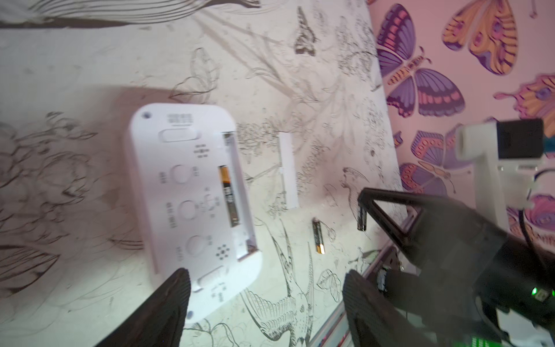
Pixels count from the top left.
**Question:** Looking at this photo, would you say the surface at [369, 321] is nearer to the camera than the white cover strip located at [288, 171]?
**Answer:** Yes

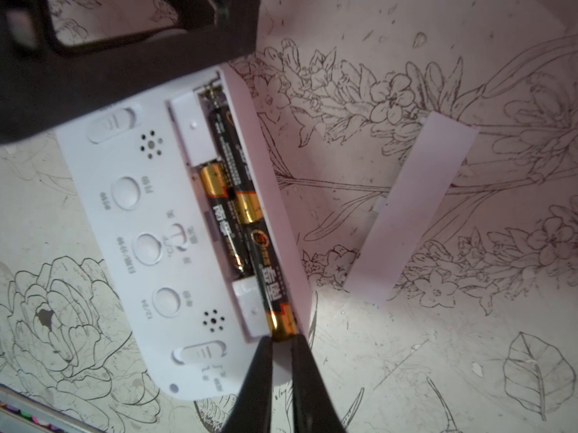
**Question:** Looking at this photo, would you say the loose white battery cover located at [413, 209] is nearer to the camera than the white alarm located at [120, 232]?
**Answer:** No

